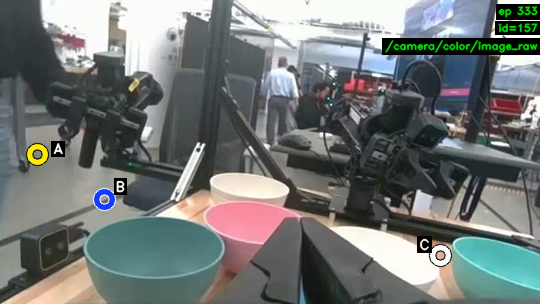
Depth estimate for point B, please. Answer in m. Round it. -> 2.9 meters
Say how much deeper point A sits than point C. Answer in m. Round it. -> 3.1 meters
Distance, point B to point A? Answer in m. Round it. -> 1.5 meters
